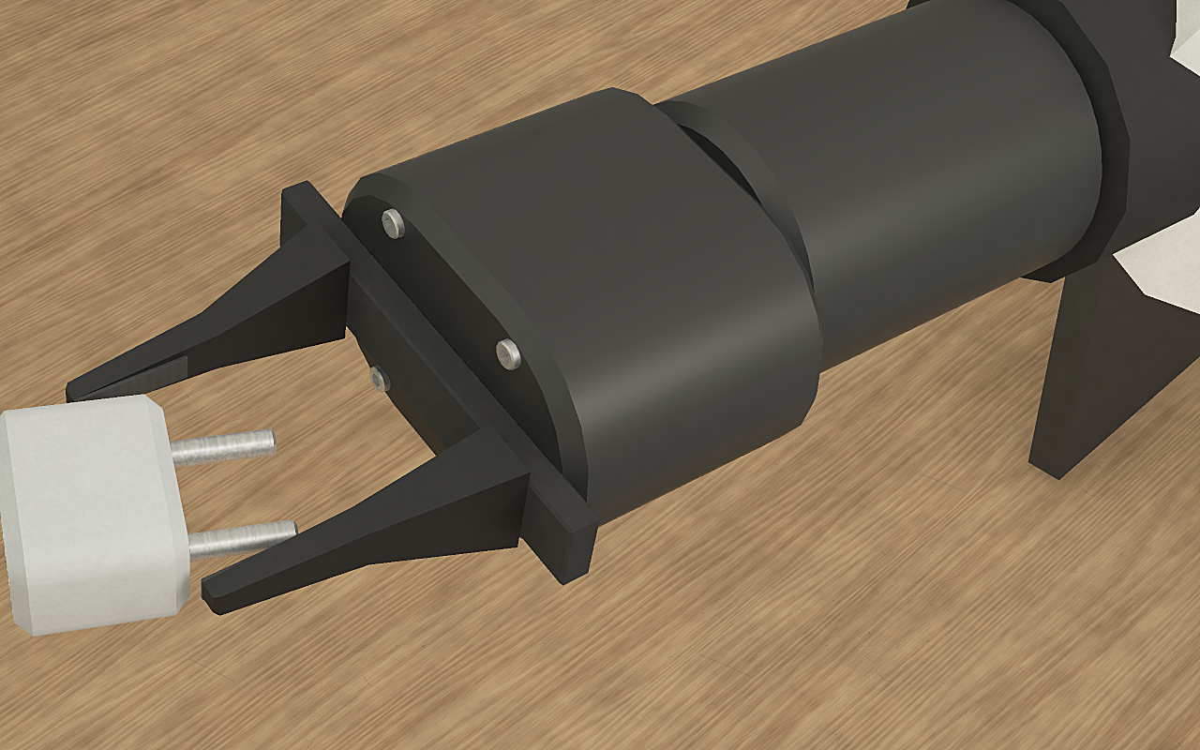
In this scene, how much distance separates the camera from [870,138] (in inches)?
14.34

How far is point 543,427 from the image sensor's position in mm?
328

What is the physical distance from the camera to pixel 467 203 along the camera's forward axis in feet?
1.116

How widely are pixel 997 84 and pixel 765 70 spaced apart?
43mm

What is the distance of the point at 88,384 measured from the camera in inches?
13.11

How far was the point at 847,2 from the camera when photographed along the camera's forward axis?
2.689 m

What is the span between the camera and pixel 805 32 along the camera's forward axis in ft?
8.645

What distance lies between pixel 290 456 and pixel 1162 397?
0.891m

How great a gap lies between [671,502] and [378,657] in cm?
33.4

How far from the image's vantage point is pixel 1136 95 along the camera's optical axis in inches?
15.31

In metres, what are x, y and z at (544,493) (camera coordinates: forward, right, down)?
(0.325, -0.009, 0.019)

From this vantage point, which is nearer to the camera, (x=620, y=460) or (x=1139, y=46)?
(x=620, y=460)

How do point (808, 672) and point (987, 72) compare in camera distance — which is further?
point (808, 672)

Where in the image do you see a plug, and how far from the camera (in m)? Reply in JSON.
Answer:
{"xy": [109, 513], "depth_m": 0.307}

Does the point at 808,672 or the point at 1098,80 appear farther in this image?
the point at 808,672

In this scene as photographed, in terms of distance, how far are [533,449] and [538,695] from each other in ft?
4.987

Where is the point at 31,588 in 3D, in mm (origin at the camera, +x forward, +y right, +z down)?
(301, -83, 31)

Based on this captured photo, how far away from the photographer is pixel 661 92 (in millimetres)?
2532
